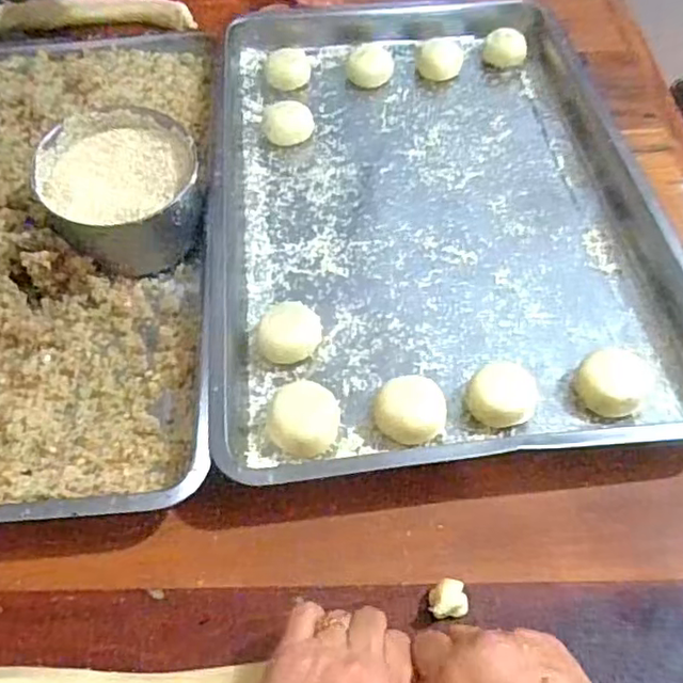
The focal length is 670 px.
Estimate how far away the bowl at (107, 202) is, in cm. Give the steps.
Edge pixels: (33, 191), (201, 191)
Real size ≈ 15.3 cm
Size in the image = 201 - 33 = 168 px
Depth = focal length · real size / size in the image = 670 · 15.3 / 168 = 61.0 cm
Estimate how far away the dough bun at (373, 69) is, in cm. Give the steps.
Edge pixels: (345, 66), (394, 66)
Real size ≈ 5.7 cm
Size in the image = 394 - 345 = 49 px
Depth = focal length · real size / size in the image = 670 · 5.7 / 49 = 77.9 cm
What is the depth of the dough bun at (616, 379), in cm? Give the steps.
Edge pixels: (572, 383), (651, 383)
Real size ≈ 6.0 cm
Size in the image = 651 - 572 = 79 px
Depth = focal length · real size / size in the image = 670 · 6.0 / 79 = 50.9 cm
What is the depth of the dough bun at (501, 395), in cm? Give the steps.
Edge pixels: (464, 395), (538, 395)
Real size ≈ 5.6 cm
Size in the image = 538 - 464 = 74 px
Depth = focal length · real size / size in the image = 670 · 5.6 / 74 = 50.7 cm
